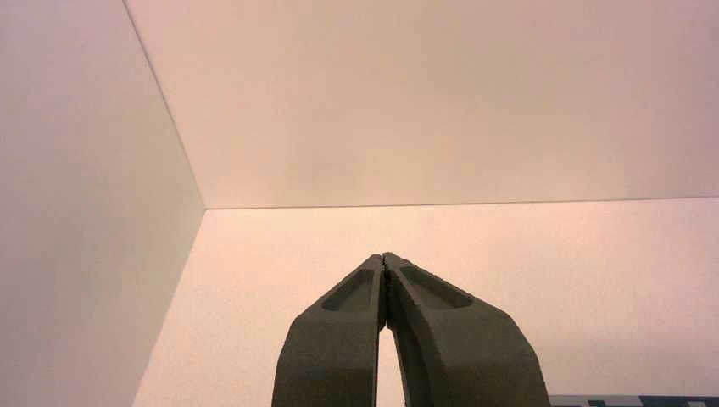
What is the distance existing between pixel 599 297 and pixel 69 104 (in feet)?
2.380

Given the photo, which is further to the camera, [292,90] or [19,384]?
[292,90]

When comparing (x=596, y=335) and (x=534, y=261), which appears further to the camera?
(x=534, y=261)

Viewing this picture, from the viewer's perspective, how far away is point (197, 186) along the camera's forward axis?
652mm

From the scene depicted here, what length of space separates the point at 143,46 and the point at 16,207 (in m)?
0.272

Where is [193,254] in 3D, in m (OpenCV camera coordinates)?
(-0.279, 0.085, 0.620)

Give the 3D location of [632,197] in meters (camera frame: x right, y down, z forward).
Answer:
(0.509, -0.013, 0.676)

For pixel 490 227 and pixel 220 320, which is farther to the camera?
pixel 490 227

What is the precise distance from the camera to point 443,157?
1.997ft

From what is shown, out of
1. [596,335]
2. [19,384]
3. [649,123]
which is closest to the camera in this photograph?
[19,384]

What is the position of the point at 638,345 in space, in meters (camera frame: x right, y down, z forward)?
(0.381, 0.192, 0.495)

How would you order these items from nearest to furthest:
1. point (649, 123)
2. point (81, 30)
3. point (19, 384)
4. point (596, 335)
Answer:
1. point (19, 384)
2. point (81, 30)
3. point (596, 335)
4. point (649, 123)

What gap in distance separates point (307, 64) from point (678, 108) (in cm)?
55.5

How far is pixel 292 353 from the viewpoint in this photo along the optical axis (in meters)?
0.072

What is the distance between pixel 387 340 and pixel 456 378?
1.532 ft

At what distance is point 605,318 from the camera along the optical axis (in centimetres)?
52.3

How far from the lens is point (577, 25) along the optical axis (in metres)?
0.464

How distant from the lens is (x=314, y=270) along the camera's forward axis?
592 mm

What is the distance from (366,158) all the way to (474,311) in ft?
1.749

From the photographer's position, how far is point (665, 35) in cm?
47.3

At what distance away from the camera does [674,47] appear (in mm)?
484

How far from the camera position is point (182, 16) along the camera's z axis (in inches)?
18.06

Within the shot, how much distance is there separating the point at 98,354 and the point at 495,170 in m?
0.617
